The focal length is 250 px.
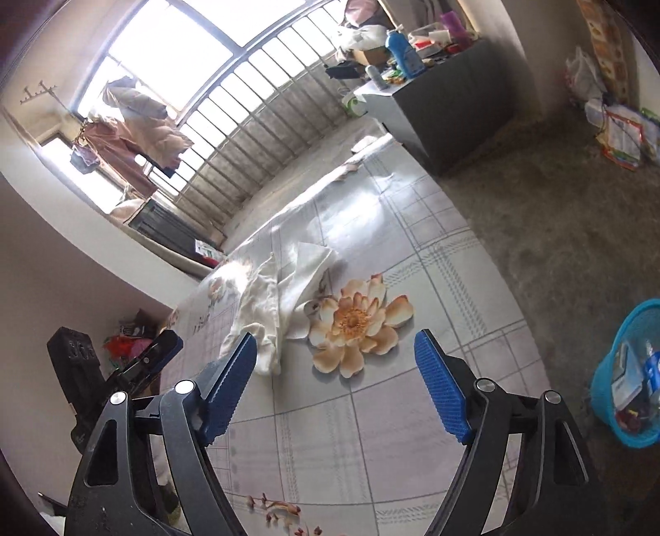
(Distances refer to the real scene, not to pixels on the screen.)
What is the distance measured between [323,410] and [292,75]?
2165mm

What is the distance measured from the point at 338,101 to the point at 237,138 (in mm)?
900

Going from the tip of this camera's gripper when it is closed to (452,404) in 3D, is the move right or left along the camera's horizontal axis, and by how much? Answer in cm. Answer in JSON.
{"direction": "right", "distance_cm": 3.8}

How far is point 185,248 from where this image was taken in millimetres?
1440

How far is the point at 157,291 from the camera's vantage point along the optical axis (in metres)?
1.092

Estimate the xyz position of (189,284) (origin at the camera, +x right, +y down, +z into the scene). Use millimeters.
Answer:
(-885, 72, 1326)

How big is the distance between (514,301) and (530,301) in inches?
19.70

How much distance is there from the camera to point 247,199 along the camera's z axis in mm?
2256

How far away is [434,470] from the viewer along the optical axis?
12.0cm

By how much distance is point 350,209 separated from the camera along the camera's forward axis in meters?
0.317

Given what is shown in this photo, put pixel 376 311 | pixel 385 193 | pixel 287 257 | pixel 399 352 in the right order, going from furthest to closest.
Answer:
1. pixel 287 257
2. pixel 385 193
3. pixel 376 311
4. pixel 399 352

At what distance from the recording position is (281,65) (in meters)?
1.450

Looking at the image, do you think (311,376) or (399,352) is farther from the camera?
(311,376)

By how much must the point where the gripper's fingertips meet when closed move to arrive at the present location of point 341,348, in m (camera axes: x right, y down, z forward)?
(0.001, 0.032, 0.091)

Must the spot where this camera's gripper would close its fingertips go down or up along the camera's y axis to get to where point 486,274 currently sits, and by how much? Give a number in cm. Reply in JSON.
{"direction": "up", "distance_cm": 3.4}

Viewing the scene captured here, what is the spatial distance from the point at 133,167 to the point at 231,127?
2.882 ft

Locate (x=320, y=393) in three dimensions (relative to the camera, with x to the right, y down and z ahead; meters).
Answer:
(-0.016, 0.108, 0.209)

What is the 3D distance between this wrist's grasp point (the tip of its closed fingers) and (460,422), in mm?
77

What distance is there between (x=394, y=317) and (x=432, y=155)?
0.845 metres

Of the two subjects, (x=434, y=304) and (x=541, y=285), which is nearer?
(x=434, y=304)

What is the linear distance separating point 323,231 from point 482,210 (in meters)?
0.640

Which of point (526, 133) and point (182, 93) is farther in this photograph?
point (182, 93)

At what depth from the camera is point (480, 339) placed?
0.500 ft

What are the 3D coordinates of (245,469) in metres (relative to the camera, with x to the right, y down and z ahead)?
(-0.104, 0.220, 0.204)

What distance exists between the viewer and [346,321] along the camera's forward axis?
0.233m

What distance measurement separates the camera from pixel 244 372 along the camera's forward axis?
94 millimetres

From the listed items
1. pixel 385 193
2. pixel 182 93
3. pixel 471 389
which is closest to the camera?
pixel 471 389
